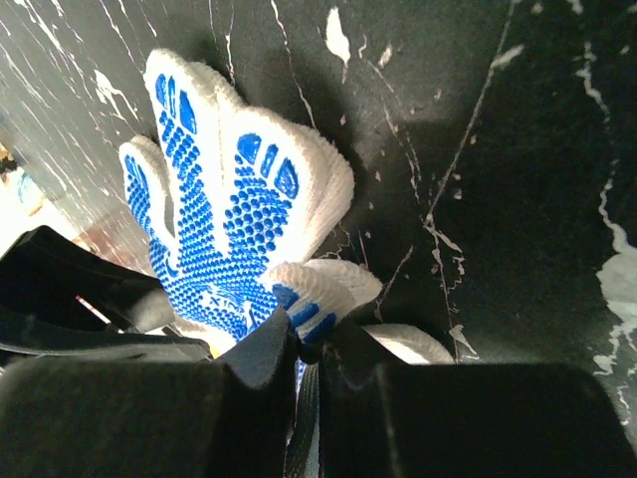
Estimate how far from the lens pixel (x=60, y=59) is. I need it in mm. 179 mm.
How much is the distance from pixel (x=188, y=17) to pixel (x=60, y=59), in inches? 4.8 in.
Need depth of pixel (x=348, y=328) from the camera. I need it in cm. 9.9 cm.
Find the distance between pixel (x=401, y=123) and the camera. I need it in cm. 7.7 cm.
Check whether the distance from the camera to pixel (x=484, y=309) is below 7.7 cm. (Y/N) N.
